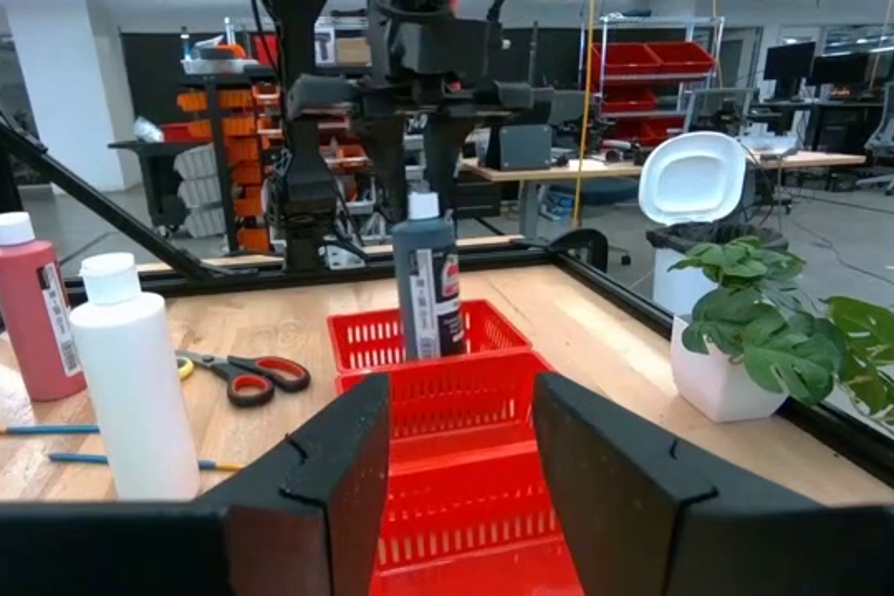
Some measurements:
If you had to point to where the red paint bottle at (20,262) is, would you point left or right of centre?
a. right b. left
b
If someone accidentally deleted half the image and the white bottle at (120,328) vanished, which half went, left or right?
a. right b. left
b
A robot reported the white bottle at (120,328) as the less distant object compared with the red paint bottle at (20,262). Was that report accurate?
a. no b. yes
b
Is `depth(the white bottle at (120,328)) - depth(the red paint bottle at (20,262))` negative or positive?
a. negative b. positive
a
